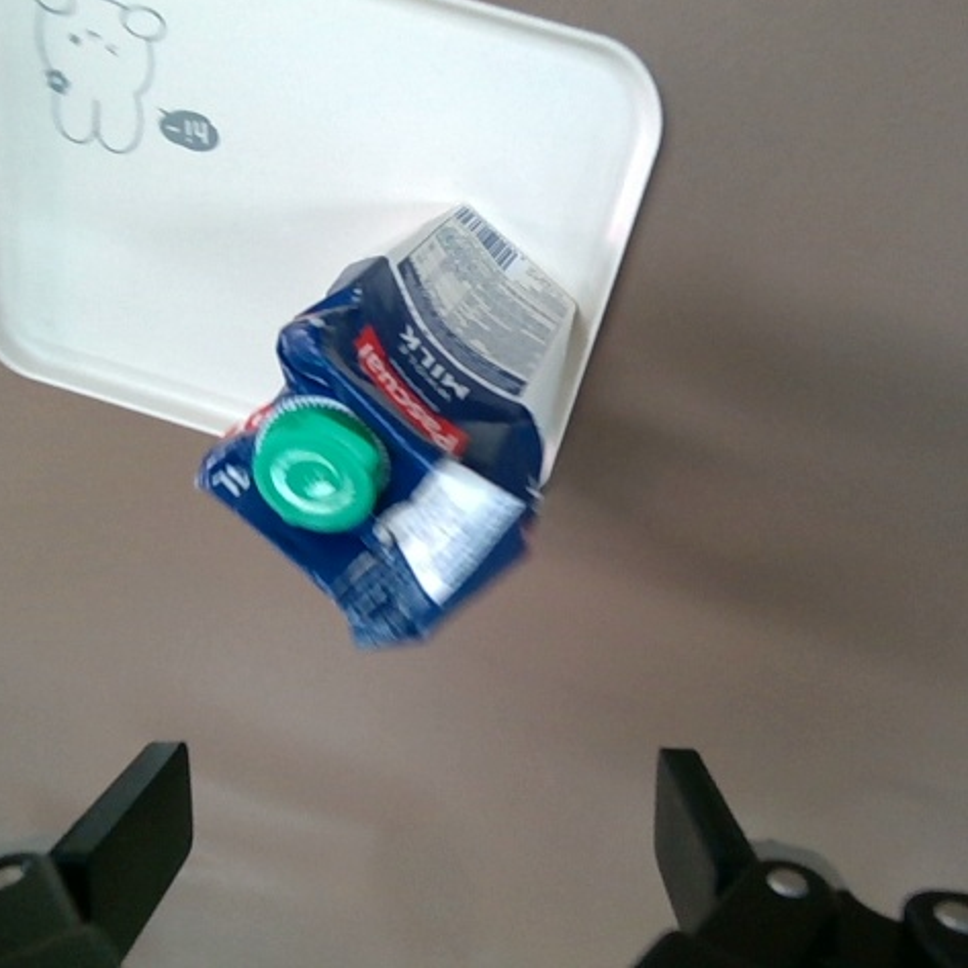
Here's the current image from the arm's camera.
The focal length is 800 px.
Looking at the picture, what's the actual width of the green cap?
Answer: About 3.2 centimetres
